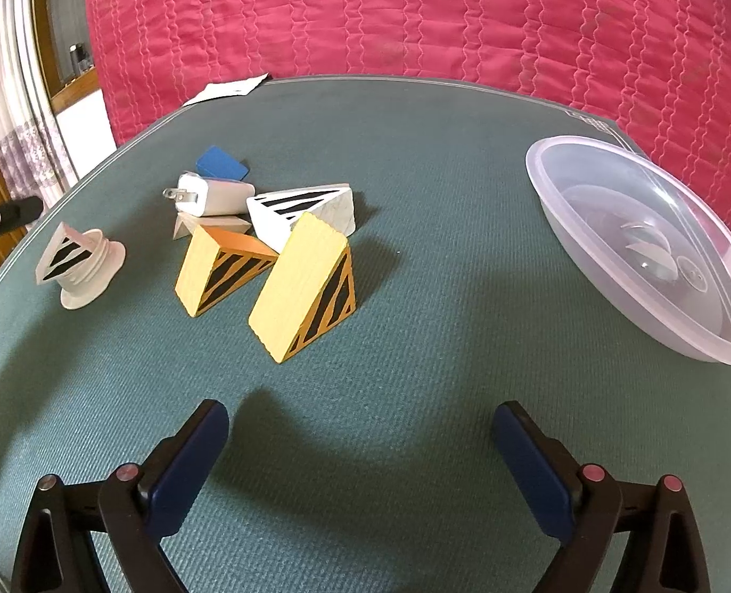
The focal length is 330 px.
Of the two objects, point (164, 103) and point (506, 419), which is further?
point (164, 103)

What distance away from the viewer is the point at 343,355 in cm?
13.6

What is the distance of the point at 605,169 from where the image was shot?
8.54 inches

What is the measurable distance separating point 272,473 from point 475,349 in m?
0.097

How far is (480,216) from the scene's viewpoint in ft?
0.644

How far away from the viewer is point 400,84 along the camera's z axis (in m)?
0.417

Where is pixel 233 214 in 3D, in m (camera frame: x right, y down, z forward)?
(-0.084, -0.053, 0.194)

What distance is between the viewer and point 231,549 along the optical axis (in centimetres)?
8.3

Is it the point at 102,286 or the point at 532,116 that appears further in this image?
the point at 532,116

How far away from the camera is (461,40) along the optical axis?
40.1cm

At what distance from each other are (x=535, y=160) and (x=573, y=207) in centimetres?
5.4

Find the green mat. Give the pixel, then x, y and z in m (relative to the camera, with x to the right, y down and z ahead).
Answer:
(412, 320), at (0.021, 0.011, 0.146)

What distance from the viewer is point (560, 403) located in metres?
0.116

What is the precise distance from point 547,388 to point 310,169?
221 mm

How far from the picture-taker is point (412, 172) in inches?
9.21

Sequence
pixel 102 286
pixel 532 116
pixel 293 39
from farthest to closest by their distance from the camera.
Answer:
pixel 293 39
pixel 532 116
pixel 102 286

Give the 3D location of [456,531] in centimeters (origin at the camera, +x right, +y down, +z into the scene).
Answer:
(3.1, 7.9, 8.8)

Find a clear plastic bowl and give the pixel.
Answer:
[651, 246]

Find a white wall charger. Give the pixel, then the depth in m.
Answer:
[215,195], 0.170 m

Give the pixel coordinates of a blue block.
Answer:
(220, 161)

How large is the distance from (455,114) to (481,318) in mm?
290
